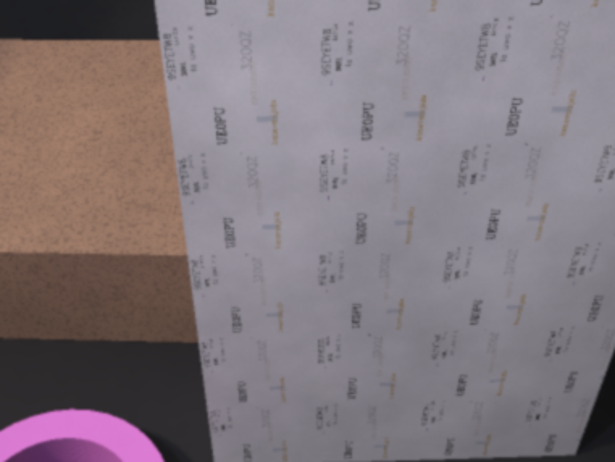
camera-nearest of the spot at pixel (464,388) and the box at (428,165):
The box at (428,165).
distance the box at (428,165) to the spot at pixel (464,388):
136 mm.
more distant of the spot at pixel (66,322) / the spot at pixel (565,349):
The spot at pixel (66,322).
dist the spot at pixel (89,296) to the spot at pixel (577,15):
304 mm.
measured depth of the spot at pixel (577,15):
269 mm.
